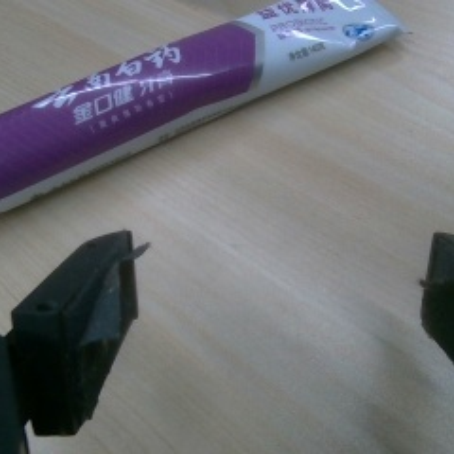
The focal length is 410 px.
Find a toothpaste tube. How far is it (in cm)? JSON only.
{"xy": [112, 114], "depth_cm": 14.0}
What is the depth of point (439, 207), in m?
0.138
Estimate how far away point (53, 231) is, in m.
0.148
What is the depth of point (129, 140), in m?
0.147
